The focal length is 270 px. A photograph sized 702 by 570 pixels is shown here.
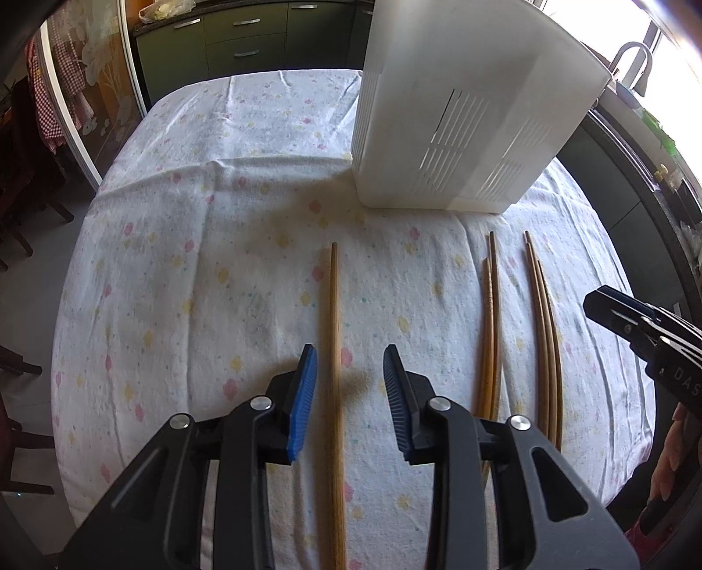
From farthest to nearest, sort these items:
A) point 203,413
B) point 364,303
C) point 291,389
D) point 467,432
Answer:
point 364,303
point 203,413
point 291,389
point 467,432

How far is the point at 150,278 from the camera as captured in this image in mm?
134

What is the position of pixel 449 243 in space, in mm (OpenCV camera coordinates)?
(68, -30, 171)

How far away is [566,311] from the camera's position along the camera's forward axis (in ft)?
0.55

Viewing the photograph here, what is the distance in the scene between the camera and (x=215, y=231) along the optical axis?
154 millimetres

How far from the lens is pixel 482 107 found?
10.2 cm

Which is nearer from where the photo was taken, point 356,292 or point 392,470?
point 392,470

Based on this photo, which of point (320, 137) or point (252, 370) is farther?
point (320, 137)

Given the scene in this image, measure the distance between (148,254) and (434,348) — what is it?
0.610ft

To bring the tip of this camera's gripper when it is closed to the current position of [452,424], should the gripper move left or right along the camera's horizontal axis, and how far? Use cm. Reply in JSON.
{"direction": "right", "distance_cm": 2.9}

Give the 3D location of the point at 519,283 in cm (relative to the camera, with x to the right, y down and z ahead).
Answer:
(12.5, -0.3, 17.0)

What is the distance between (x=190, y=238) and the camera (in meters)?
0.15

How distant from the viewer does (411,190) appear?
0.16m

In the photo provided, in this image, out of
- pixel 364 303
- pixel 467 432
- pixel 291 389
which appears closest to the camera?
pixel 467 432

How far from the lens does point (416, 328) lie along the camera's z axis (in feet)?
0.48

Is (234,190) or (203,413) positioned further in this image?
(234,190)

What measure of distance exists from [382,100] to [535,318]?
6.75 inches

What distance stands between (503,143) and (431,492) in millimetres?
200

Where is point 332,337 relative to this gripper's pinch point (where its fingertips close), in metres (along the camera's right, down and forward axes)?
(-0.008, -0.009, 0.005)

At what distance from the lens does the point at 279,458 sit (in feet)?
0.20

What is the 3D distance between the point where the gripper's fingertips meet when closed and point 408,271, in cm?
6.5

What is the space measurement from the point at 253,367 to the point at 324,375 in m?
0.04

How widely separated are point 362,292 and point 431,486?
0.12m

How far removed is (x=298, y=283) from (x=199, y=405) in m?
0.09

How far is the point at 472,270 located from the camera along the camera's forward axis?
0.17 metres

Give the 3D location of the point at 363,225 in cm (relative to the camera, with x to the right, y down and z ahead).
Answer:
(0.9, -4.0, 16.9)

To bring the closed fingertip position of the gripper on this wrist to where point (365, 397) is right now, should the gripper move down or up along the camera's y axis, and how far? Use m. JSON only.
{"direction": "down", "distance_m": 0.019}
